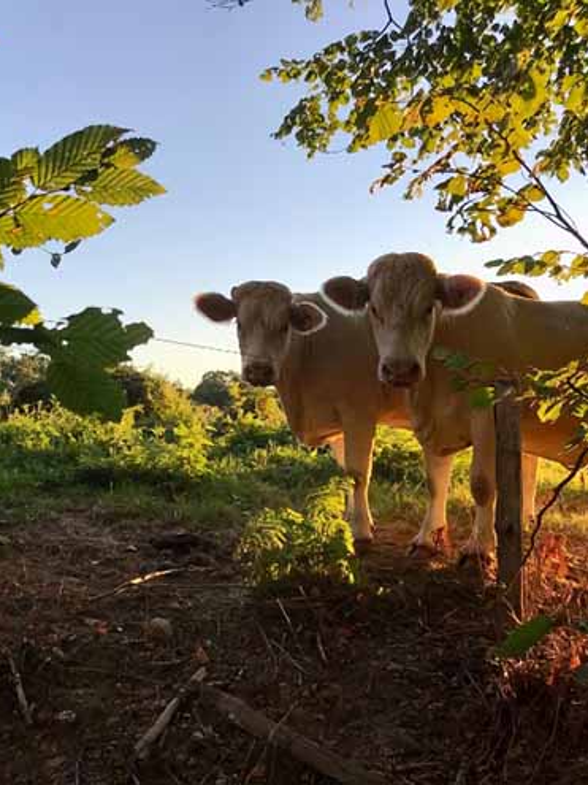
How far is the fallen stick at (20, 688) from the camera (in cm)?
286.6
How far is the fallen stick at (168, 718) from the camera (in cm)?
272.1
